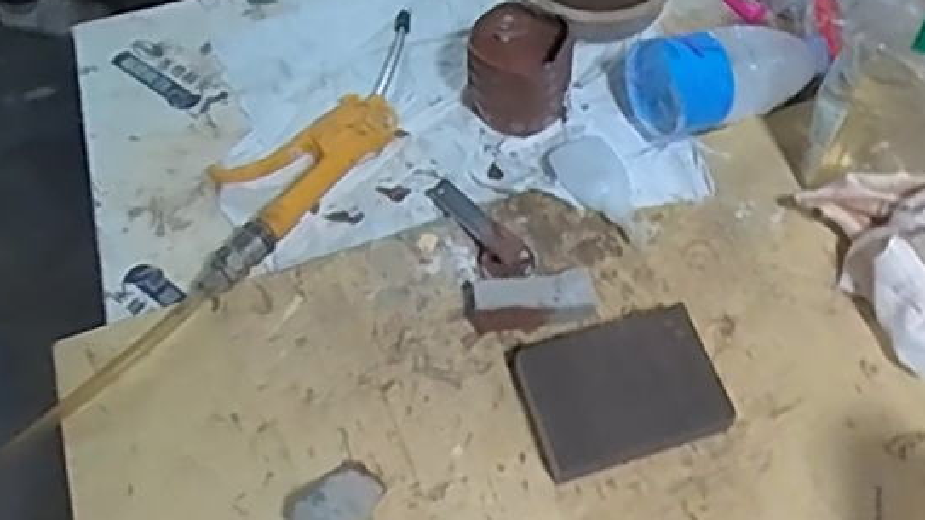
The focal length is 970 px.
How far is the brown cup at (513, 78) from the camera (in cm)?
64.5
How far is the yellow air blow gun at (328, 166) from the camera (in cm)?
63.8
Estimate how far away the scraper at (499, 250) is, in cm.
58.5
